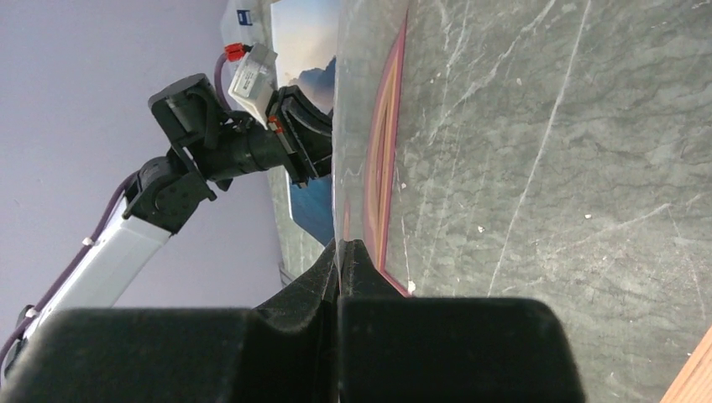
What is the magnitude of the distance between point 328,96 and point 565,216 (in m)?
0.35

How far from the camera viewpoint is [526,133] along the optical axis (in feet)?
0.90

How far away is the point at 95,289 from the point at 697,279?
0.52 meters

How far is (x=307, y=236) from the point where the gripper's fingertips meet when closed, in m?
0.57

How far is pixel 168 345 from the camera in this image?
31mm

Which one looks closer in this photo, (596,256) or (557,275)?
(596,256)

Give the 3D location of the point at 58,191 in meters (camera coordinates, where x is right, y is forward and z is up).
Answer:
(-0.567, 0.671, 0.015)

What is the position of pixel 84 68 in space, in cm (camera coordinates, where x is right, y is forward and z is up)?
(-51.8, 67.1, 24.5)

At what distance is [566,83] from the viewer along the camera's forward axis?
0.24 metres

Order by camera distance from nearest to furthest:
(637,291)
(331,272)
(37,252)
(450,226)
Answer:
1. (331,272)
2. (637,291)
3. (450,226)
4. (37,252)

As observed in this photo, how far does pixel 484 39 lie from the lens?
11.30 inches

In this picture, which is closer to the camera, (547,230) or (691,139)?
(691,139)

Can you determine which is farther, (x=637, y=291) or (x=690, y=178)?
(x=637, y=291)

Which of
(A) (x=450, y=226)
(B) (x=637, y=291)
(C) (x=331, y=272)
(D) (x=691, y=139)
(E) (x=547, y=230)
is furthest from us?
(A) (x=450, y=226)

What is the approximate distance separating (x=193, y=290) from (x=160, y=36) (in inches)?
21.31

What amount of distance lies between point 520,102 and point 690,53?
0.329 feet

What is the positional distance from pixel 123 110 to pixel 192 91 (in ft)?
1.49

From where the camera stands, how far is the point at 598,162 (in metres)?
0.24

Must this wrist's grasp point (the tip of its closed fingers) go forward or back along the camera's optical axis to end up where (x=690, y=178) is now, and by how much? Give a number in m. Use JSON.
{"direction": "forward", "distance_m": 0.048}

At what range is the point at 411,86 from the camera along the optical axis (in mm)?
370

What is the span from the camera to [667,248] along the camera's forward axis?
213 mm

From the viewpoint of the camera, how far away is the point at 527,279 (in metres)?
0.30

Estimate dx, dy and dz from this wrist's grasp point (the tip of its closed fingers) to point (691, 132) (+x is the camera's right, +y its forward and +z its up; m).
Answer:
(0.182, 0.043, 0.055)

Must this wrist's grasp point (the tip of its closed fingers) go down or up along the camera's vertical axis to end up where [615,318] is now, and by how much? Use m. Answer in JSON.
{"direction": "down", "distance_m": 0.063}

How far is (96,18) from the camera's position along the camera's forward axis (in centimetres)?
67.3

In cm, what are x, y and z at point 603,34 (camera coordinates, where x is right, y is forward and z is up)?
(14.5, 21.7, 9.9)

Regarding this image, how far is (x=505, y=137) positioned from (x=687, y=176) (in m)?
0.12
